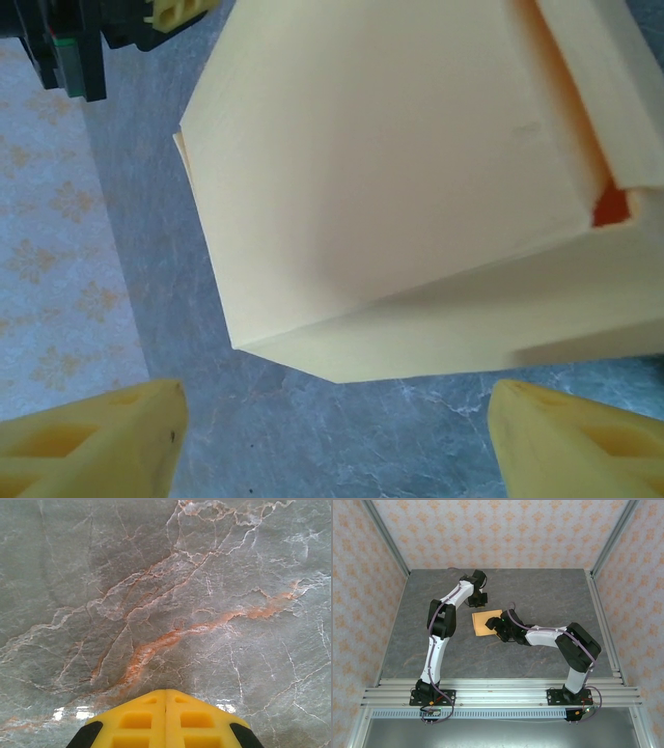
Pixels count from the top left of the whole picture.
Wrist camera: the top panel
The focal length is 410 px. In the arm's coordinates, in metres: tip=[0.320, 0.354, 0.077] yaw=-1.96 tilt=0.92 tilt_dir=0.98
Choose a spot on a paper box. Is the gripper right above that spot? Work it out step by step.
Paper box: pixel (414, 177)
Spot straight below the gripper: (421, 356)
Error right in the image: about 0.010 m
Error up in the image: about 0.050 m
Image right, in the arm's axes = (cos(yaw), sin(yaw)) = (cos(-1.96), sin(-1.96)) = (-0.379, -0.925)
Image up, in the arm's axes = (-sin(yaw), cos(yaw)) = (0.925, -0.379)
Move = error right * image right + error up * image up = 0.010 * (-0.379, -0.925) + 0.050 * (0.925, -0.379) = (0.042, -0.028) m
Goal = tip + move = (0.320, 0.354) + (0.042, -0.028) = (0.362, 0.326) m
Length of the move = sqrt(0.042^2 + (-0.028)^2) = 0.050 m
Lined up (within 0.02 m)? 0.050 >= 0.02, so no
